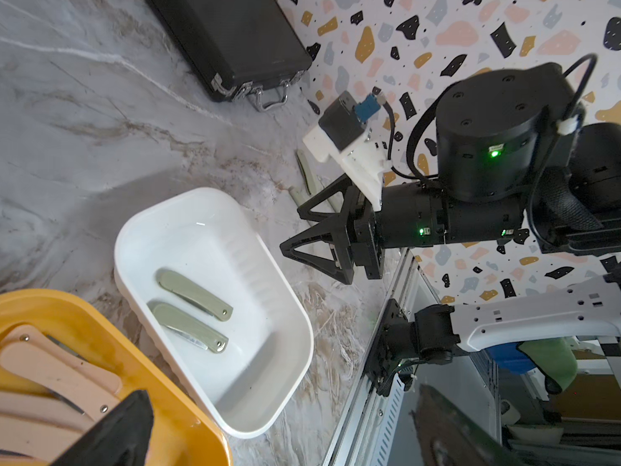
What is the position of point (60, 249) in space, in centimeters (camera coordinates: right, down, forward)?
(-24.6, 1.5, 25.3)

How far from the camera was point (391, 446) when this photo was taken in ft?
1.64

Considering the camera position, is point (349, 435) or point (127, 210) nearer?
point (127, 210)

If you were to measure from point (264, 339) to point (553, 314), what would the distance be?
0.40m

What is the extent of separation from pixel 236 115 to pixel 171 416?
43.8 centimetres

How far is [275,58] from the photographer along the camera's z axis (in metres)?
0.54

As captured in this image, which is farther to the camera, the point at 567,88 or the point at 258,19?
the point at 258,19

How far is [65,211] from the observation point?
0.873 ft

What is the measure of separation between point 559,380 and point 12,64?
1340 mm

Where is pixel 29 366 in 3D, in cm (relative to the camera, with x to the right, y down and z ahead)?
(-22.4, 9.9, 20.0)

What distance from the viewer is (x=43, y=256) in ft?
0.79

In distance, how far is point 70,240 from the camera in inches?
10.27

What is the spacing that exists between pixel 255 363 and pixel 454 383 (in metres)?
0.62

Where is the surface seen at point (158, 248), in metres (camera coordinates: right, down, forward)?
(-0.183, 0.018, 0.319)

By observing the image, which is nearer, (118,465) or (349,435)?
(118,465)

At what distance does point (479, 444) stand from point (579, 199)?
222 millimetres

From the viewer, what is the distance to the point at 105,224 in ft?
0.95

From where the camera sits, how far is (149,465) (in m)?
0.25

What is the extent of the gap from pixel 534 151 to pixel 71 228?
1.289 feet

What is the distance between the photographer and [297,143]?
0.61 m

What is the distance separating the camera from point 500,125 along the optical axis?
0.18 metres

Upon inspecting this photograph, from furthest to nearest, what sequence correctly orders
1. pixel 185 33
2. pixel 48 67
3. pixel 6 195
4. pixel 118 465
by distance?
pixel 185 33
pixel 48 67
pixel 6 195
pixel 118 465

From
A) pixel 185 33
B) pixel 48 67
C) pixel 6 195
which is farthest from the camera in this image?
pixel 185 33
